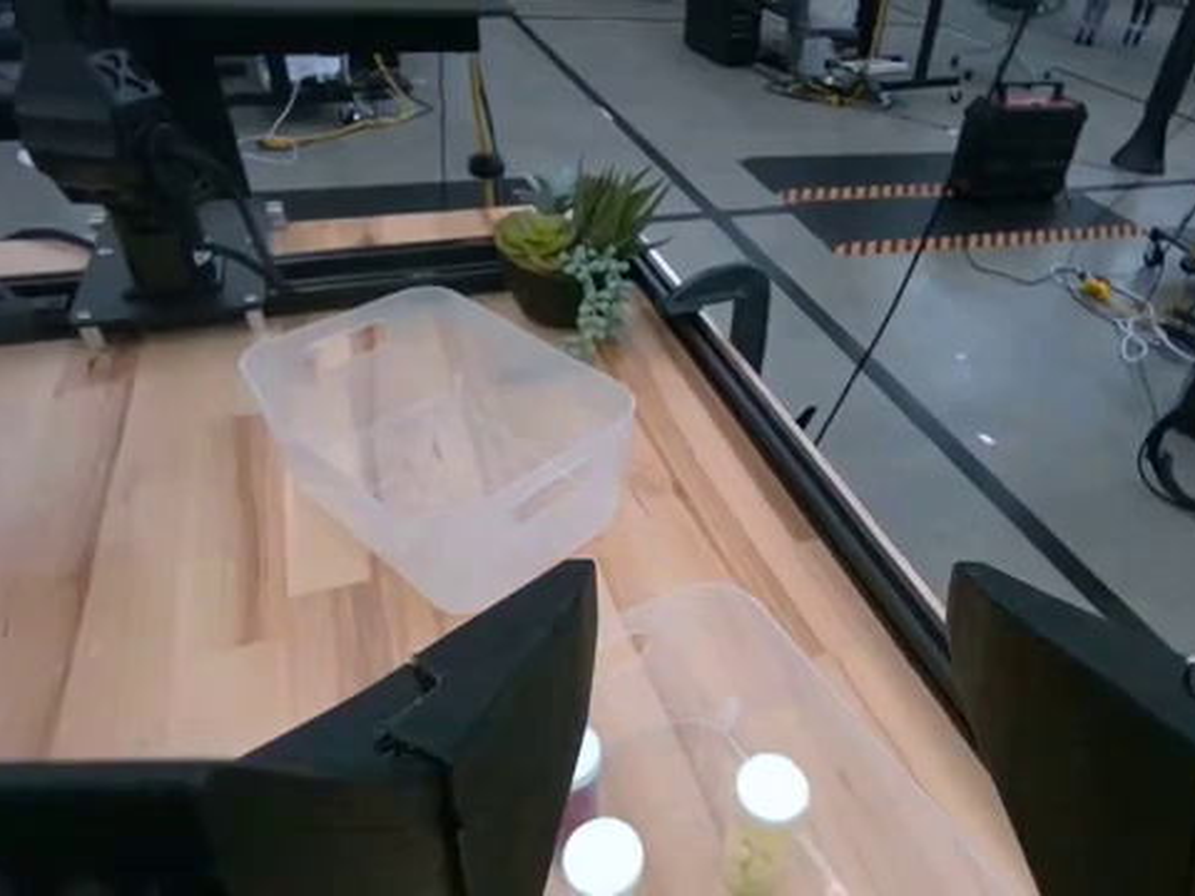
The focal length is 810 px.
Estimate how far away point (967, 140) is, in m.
3.212
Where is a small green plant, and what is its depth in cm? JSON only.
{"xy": [531, 235], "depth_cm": 62.6}
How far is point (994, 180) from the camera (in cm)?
326.1
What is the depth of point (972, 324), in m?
2.534
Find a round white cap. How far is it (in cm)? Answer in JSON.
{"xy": [770, 782], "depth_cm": 29.3}
